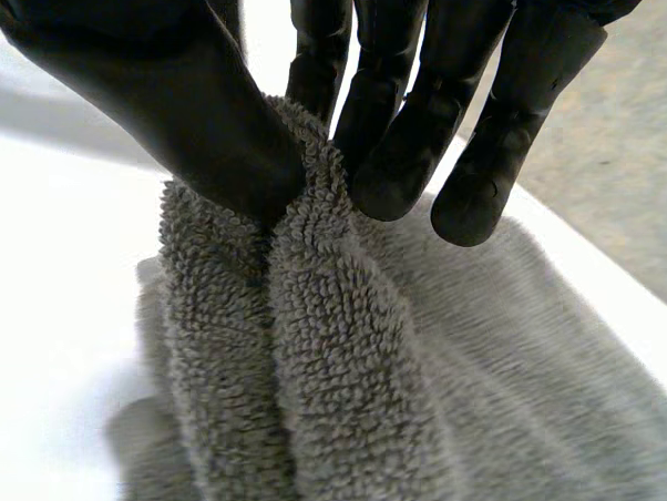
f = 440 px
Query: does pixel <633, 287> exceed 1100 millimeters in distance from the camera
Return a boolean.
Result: False
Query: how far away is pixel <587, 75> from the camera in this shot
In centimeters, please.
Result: Somewhere near 66.1 centimeters.
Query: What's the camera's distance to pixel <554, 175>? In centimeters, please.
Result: About 69.4 centimeters.
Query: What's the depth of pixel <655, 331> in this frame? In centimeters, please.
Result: It's roughly 47.7 centimeters from the lens.
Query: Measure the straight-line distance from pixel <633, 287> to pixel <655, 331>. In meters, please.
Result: About 0.111 meters, straight-line.
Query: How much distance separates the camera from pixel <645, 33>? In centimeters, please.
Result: 60.3 centimeters from the camera.
